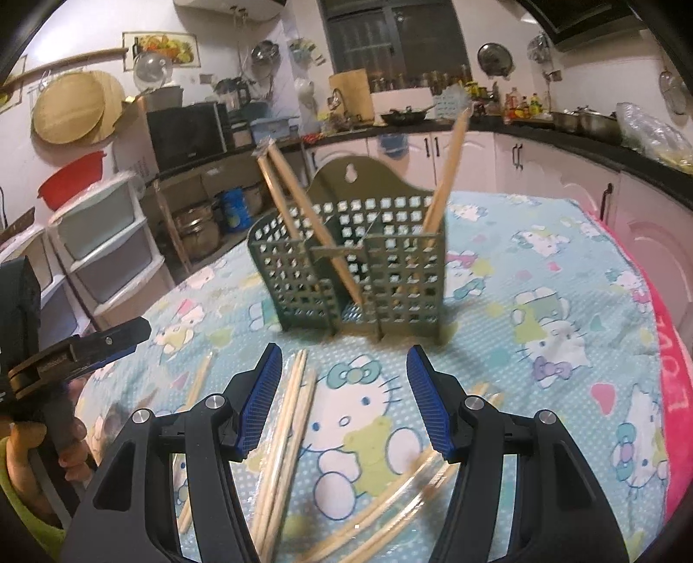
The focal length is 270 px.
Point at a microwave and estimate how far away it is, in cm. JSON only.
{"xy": [167, 139], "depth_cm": 70.9}
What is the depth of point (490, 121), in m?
1.397
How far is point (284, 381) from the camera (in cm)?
22.9
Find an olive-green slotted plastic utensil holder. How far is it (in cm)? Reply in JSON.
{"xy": [371, 211], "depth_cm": 26.1}
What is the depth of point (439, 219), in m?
0.178
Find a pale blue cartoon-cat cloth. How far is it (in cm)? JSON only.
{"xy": [549, 319], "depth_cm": 21.2}
